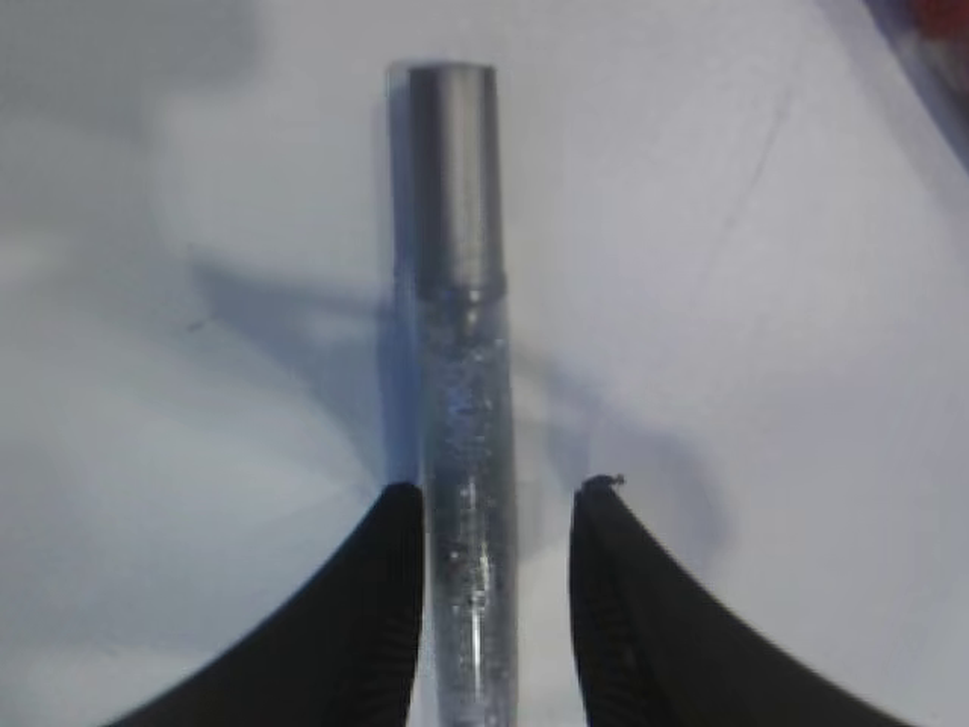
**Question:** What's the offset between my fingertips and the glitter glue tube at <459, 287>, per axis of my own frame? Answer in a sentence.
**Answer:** You'd move 0.6 cm left, 4.1 cm up and 0.3 cm forward.

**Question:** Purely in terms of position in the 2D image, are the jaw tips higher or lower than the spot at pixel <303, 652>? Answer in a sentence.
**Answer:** In the 2D image, the jaw tips appear higher than the spot at pixel <303, 652>.

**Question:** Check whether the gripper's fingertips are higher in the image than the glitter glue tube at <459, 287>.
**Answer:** No.

